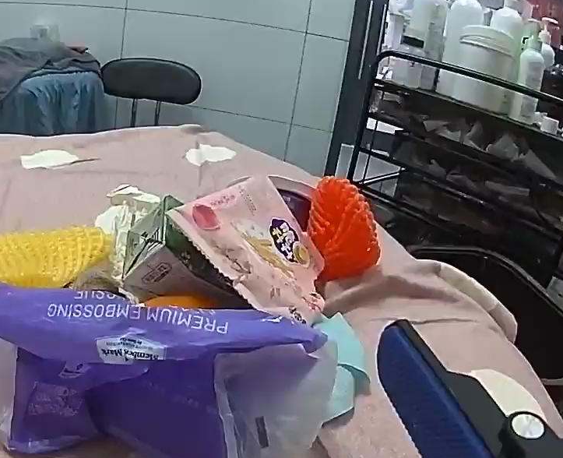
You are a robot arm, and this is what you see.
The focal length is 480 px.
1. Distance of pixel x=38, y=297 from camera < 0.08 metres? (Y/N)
N
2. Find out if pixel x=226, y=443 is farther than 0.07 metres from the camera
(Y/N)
Y
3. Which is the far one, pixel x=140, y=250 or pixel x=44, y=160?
pixel x=44, y=160
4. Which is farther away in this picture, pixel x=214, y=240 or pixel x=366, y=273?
pixel x=366, y=273
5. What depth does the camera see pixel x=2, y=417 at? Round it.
0.17 metres
